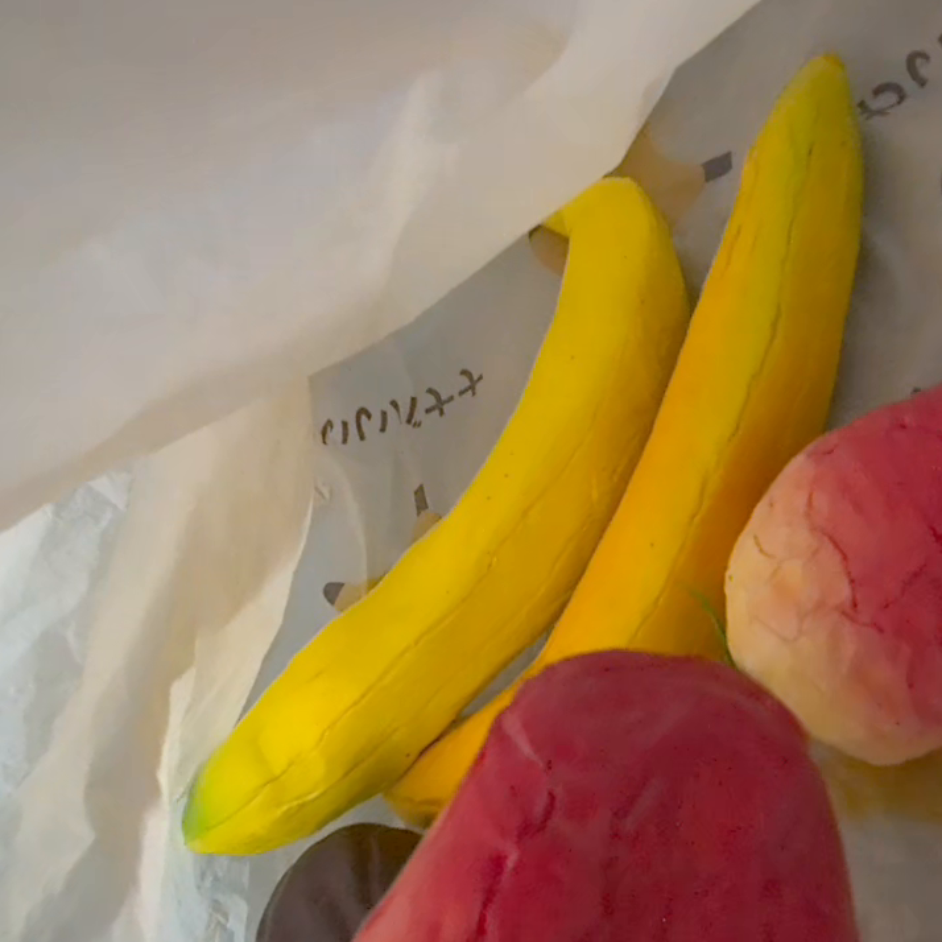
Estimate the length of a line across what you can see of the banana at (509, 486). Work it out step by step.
Real size ≈ 14.8 cm
Endpoints: (281, 843), (669, 239)
Size in the image = sqrt((669 - 281)^2 + (843 - 239)^2) = 718 px
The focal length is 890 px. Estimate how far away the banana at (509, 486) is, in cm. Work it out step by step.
Distance from the camera = focal length * real size / size in the image = 890 * 14.8 / 718 = 18.3 cm
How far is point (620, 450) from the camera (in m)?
0.18
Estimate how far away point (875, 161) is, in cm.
19.0
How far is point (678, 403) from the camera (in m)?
0.17
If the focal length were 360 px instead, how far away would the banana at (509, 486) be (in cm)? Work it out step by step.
Distance from the camera = focal length * real size / size in the image = 360 * 14.8 / 718 = 7.4 cm
